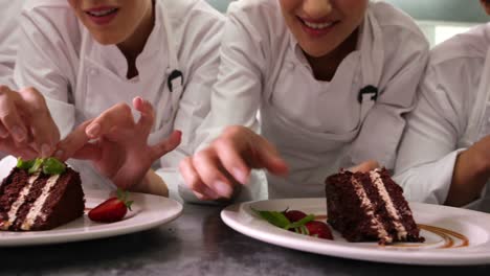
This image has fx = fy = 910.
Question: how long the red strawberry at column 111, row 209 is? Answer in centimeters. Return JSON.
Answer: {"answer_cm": 4.6}

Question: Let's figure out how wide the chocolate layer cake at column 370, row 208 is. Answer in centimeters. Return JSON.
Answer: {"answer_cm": 7.9}

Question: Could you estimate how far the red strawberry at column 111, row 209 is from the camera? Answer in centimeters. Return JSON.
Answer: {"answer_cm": 93.4}

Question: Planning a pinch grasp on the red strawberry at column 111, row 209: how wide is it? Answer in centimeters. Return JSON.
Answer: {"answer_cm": 2.4}

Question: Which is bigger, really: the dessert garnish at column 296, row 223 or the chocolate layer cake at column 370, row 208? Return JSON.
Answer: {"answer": "chocolate layer cake"}

